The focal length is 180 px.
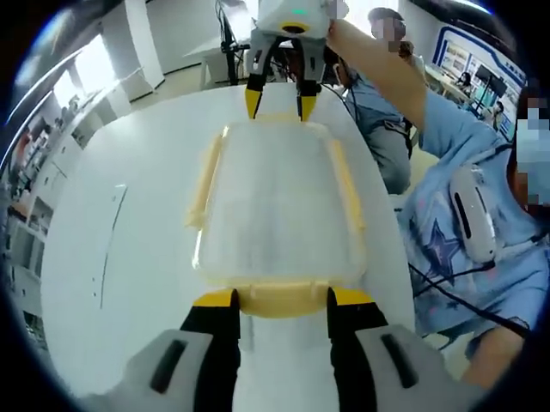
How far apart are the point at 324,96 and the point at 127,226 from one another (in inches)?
24.24

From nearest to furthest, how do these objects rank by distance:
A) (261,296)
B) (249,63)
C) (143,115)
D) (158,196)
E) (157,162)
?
(261,296) → (249,63) → (158,196) → (157,162) → (143,115)

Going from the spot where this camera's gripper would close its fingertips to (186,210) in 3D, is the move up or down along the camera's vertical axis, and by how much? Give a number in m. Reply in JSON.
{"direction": "up", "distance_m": 0.041}

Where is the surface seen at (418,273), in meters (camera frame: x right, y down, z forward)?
(0.265, 0.131, 0.255)

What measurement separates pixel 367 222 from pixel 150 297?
368mm

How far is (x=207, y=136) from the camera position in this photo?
378mm

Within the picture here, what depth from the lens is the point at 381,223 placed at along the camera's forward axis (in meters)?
0.27

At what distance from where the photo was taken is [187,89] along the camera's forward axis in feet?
7.37

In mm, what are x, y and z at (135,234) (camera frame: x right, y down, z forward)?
(-269, 55, 256)

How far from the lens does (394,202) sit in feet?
1.59

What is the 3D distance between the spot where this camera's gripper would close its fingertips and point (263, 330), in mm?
131

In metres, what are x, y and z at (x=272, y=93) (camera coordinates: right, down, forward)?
(-0.022, -0.346, 0.484)

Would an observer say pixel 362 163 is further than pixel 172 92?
No

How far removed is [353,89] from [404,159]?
0.54m

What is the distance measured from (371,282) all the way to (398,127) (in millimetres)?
874

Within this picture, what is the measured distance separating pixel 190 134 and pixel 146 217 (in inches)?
9.13

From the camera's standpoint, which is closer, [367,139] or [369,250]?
[369,250]

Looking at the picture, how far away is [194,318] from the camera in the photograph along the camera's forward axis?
6.9 cm

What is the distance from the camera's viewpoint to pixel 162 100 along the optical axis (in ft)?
7.11

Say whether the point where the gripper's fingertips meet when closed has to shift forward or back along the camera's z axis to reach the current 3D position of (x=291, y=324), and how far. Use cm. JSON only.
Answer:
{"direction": "forward", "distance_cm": 7.2}

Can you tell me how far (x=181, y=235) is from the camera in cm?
25.8

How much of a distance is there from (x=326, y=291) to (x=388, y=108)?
100.6cm

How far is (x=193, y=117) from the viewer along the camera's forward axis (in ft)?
1.42

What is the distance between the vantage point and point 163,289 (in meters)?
0.21

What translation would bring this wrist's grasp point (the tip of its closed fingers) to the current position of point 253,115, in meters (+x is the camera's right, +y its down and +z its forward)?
(-0.033, -0.168, 0.092)

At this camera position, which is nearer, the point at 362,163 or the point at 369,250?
the point at 369,250

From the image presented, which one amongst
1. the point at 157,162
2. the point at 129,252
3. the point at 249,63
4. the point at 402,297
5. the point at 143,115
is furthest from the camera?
the point at 143,115
